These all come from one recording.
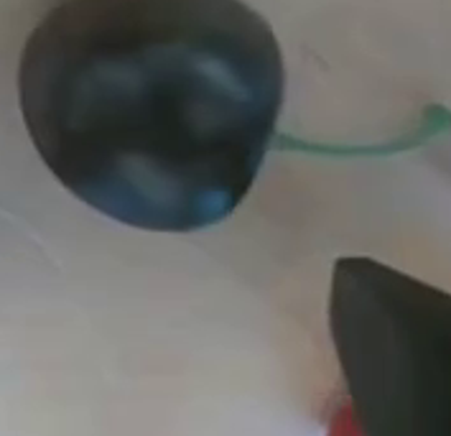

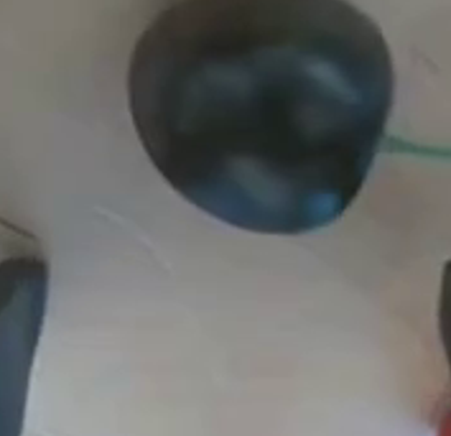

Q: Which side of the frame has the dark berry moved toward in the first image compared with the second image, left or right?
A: Left.
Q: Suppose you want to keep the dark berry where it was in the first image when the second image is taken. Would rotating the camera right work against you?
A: No.
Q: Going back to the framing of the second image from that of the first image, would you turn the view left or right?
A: Left.
